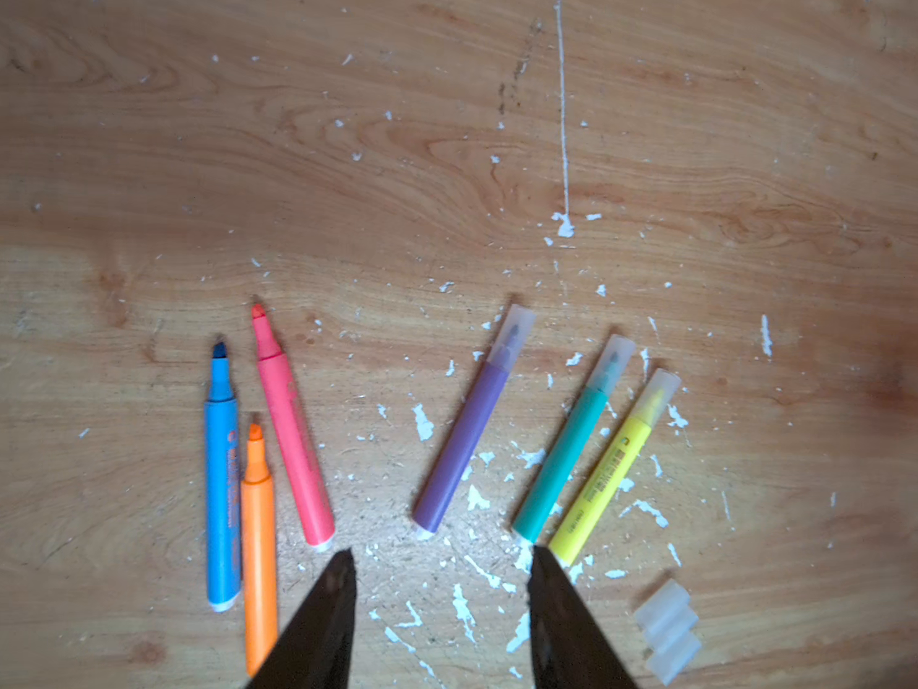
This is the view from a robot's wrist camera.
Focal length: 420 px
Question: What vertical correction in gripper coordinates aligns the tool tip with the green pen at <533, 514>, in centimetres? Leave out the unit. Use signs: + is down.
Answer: 11.2

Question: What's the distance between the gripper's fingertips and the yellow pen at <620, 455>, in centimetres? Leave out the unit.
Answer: 20.2

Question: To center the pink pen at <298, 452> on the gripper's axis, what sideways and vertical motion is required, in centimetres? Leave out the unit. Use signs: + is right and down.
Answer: [-6.7, 5.8]

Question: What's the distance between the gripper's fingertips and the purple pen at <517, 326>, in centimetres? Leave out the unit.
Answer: 16.4

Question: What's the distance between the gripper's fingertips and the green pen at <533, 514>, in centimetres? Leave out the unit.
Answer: 17.1

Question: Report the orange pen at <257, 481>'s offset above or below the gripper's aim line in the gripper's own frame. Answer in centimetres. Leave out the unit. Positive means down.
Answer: 6.9

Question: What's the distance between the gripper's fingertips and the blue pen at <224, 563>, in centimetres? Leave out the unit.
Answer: 16.1

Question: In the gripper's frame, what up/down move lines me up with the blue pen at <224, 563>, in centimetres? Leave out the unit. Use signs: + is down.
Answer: 9.8

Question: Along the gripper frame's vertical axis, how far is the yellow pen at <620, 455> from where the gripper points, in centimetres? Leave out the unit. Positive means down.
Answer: 9.1

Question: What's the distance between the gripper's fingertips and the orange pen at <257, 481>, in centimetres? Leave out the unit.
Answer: 14.7

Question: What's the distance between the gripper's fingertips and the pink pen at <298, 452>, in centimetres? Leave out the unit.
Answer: 13.7

